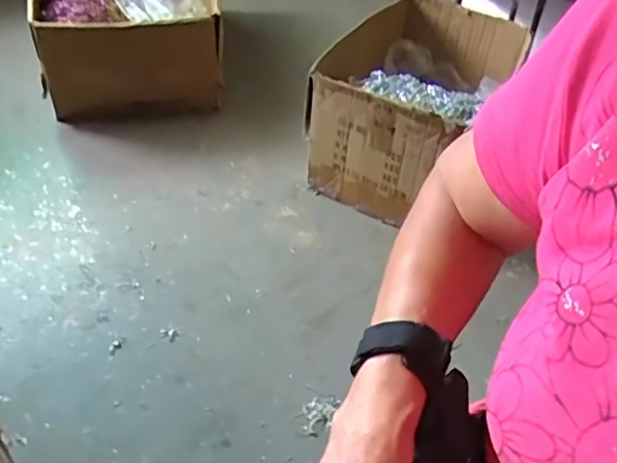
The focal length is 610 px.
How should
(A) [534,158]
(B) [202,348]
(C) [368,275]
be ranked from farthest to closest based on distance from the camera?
(C) [368,275] > (B) [202,348] > (A) [534,158]

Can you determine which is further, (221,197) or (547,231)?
(221,197)

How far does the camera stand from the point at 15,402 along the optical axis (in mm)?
1127

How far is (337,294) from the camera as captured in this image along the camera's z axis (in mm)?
1338

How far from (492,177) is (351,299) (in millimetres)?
995

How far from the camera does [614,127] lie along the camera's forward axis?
22.5 cm

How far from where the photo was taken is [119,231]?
1444 mm

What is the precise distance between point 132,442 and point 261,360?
0.285 metres

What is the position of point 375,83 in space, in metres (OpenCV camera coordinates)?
(0.153, -0.338, 1.388)

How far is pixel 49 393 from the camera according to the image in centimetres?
114.4

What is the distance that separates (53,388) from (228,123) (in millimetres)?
1104

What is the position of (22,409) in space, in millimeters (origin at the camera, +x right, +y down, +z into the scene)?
(-525, 326, 1124)

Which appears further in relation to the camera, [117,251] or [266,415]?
[117,251]

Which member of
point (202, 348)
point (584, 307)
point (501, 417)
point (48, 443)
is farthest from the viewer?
point (202, 348)

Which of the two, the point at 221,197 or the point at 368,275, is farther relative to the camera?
the point at 221,197

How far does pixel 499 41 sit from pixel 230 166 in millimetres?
805

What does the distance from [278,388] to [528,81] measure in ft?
3.134

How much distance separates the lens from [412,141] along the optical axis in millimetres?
1293

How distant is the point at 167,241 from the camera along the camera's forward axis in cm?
146.8

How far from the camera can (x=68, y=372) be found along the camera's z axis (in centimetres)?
119.1

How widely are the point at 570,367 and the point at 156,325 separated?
1.154 metres

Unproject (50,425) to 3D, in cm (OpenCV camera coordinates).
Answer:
(-46.4, 34.9, 109.9)

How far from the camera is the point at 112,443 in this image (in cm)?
107.1
